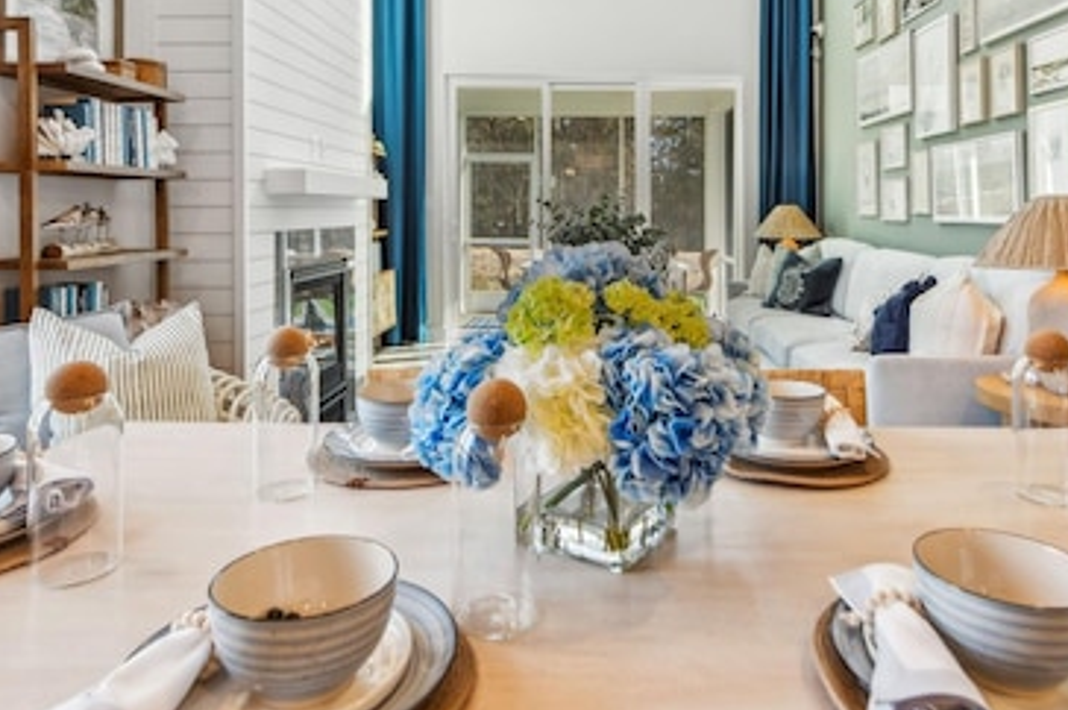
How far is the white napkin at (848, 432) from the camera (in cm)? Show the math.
Edge pixels: (826, 398), (872, 452)
Real size ≈ 11.0 cm
Size in the image = √((872 - 826)² + (452 - 398)²) = 71 px
Focal length ≈ 780 px
Distance = focal length · real size / size in the image = 780 · 11.0 / 71 = 120.8 cm
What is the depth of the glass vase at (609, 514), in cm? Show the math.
Edge pixels: (531, 516), (676, 516)
Real size ≈ 16.9 cm
Size in the image = 676 - 531 = 145 px
Distance = focal length · real size / size in the image = 780 · 16.9 / 145 = 90.9 cm
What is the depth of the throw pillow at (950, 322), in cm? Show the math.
Edge pixels: (909, 318), (1003, 318)
Real size ≈ 33.4 cm
Size in the image = 1003 - 909 = 94 px
Distance = focal length · real size / size in the image = 780 · 33.4 / 94 = 277.1 cm
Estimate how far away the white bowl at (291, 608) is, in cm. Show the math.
Edge pixels: (207, 608), (394, 608)
Real size ≈ 14.6 cm
Size in the image = 394 - 207 = 187 px
Distance = focal length · real size / size in the image = 780 · 14.6 / 187 = 60.9 cm
